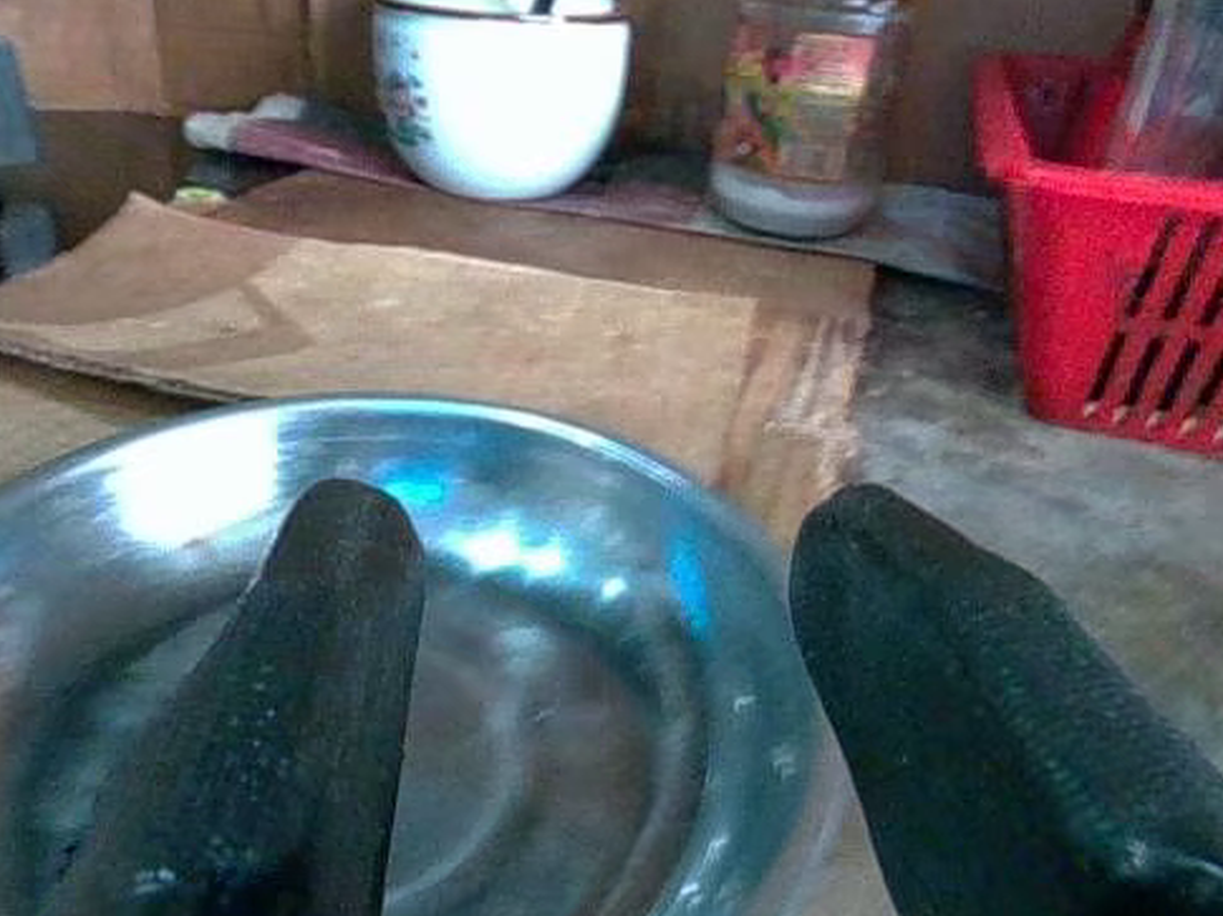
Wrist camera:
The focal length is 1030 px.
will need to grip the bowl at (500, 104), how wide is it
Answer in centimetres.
About 10.8 cm.
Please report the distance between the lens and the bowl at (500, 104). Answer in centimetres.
About 43.9 cm.
